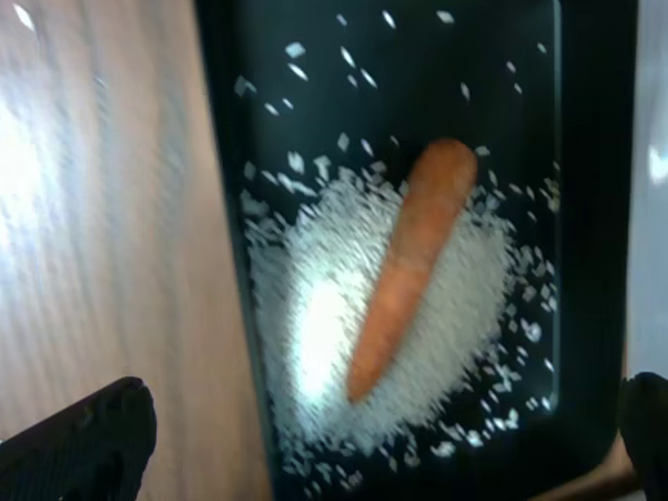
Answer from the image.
State whether the fingertips appear to the right or left of the carrot at (446, 168) in the image.
Answer: left
Would a 2 in forward shift leave the gripper's fingertips beyond the carrot at (446, 168)? (Y/N)
Answer: N
